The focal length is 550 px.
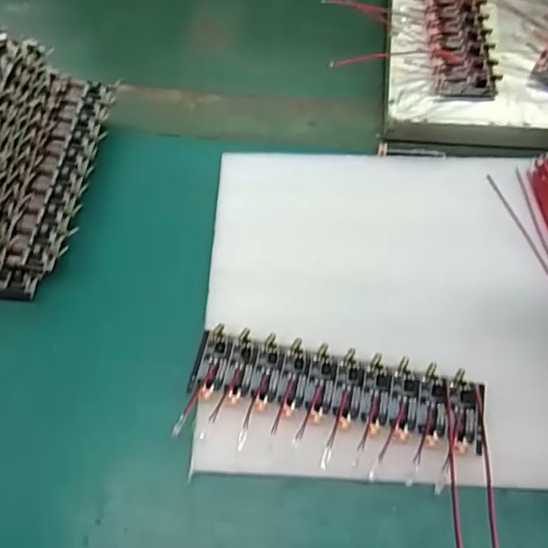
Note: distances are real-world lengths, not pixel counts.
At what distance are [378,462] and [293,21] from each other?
0.372 m

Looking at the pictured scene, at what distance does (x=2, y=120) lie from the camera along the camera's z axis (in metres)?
0.363

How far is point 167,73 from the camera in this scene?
46.1cm

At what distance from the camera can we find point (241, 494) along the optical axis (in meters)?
0.298

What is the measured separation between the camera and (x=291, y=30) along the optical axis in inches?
19.00

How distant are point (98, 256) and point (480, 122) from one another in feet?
0.916

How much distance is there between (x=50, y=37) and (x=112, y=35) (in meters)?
0.053

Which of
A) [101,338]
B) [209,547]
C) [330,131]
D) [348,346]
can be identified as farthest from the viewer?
[330,131]

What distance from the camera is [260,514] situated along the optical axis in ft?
0.962

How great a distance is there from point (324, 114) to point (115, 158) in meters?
0.159

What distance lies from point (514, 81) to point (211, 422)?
12.80 inches

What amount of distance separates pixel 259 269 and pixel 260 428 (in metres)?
0.104

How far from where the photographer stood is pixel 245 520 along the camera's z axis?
0.959ft

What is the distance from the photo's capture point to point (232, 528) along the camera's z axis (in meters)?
0.291

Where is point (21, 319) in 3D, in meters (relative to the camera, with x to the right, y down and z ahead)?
(-0.169, 0.030, 0.363)

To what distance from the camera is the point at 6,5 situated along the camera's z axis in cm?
51.2

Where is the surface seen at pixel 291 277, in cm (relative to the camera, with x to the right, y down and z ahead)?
(1.1, 0.3, 35.0)

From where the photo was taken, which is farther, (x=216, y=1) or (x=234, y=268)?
(x=216, y=1)

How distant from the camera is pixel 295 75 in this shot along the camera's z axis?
0.457m

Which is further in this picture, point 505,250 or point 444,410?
point 505,250

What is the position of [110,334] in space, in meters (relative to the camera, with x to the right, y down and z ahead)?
(-0.108, 0.040, 0.359)

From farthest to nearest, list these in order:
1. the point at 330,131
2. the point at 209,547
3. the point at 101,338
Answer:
the point at 330,131
the point at 101,338
the point at 209,547

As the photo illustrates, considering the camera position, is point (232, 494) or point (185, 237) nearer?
point (232, 494)
